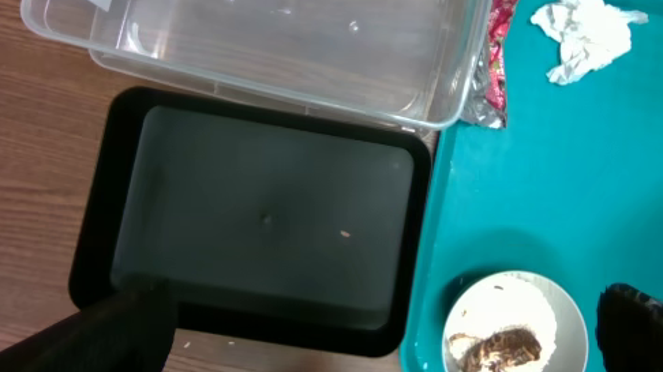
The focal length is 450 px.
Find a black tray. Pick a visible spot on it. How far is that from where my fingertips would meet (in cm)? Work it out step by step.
Where the fingertips would meet: pixel (384, 301), depth: about 9.5 cm
Black tray: pixel (255, 203), depth: about 39.7 cm
Ahead = object depth - fingertip depth = 39.7 - 9.5 = 30.2 cm
Right of the fingertips: about -11.8 cm
Down from the fingertips: about 1.9 cm
Straight-line distance = sqrt(ahead^2 + right^2 + down^2) = sqrt(30.2^2 + (-11.8)^2 + 1.9^2) = 32.5 cm
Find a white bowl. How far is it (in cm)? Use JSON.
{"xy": [570, 342], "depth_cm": 37.8}
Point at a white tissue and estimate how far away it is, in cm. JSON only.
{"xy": [583, 22], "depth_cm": 40.3}
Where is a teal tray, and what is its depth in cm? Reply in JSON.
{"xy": [573, 192], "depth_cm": 41.8}
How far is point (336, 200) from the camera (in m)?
0.40
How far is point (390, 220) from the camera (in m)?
0.40
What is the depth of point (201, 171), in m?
0.40
